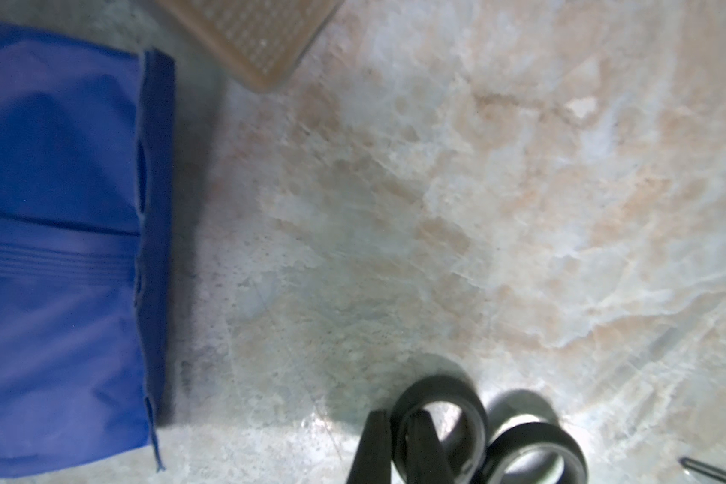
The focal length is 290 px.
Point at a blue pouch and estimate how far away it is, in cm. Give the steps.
Location: (67, 246)
Edges: (83, 41), (83, 464)
Size in pixels = 464 - 41 = 423 px
Real size ≈ 10.7 cm
Distance = focal length × real size / size in pixels = 290 × 10.7 / 423 = 7.3 cm
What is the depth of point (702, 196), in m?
0.085
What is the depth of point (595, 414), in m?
0.098
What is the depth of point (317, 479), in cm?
10.3
